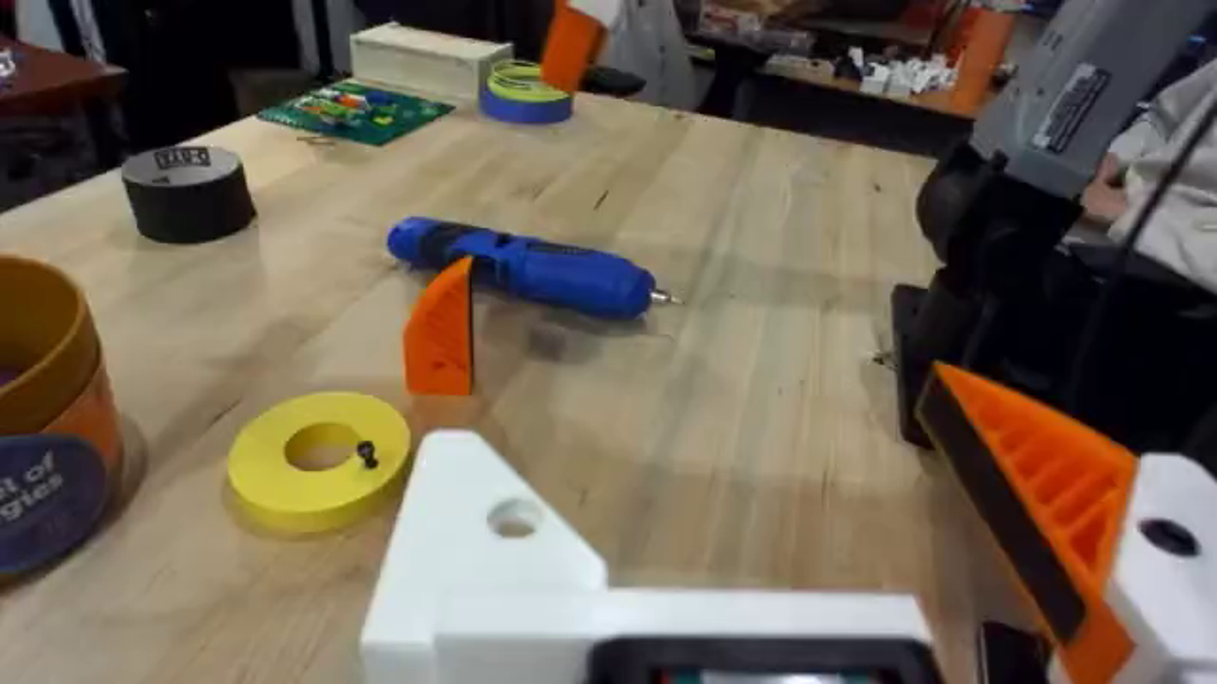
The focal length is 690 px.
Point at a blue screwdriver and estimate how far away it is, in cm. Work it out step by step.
Location: (590, 282)
Edges: (526, 299), (541, 240)
Apparent size = sqrt((541 - 526)^2 + (299 - 240)^2) = 61 px
True size ≈ 4.4 cm
Depth = focal length * true size / apparent size = 690 * 4.4 / 61 = 49.8 cm
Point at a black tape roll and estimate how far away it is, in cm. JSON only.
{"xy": [187, 190], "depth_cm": 52.1}
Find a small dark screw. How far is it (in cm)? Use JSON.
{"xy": [366, 447], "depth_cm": 35.2}
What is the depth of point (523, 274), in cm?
49.7
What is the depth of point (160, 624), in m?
0.290
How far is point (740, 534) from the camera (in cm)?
35.9
